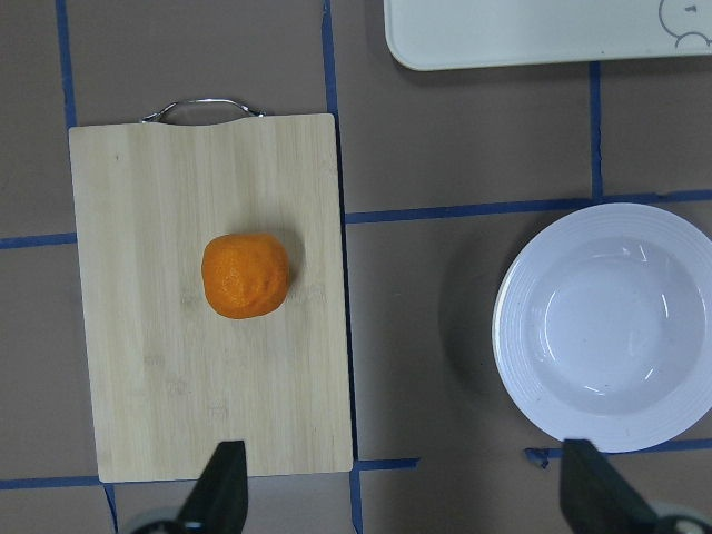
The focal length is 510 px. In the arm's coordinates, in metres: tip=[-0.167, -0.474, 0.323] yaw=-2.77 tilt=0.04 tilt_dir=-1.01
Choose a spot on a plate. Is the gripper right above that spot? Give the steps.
Plate: at (606, 329)
Where the gripper would land: (374, 305)
Gap right in the picture ≈ 0.220 m
Gap up in the picture ≈ -0.026 m
Picture right, in the arm's axes = (cos(yaw), sin(yaw)) = (cos(-2.77), sin(-2.77)) = (-0.932, -0.363)
Picture up, in the arm's axes = (-sin(yaw), cos(yaw)) = (0.363, -0.932)
Move = gap right × picture right + gap up × picture up = 0.220 × (-0.932, -0.363) + (-0.026) × (0.363, -0.932) = (-0.214, -0.056) m
Target = tip + move = (-0.167, -0.474) + (-0.214, -0.056) = (-0.381, -0.530) m
Distance to move = √((-0.214)² + (-0.056)²) = 0.221 m
Lined up (within 0.02 m)? 0.221 ≥ 0.02, so no
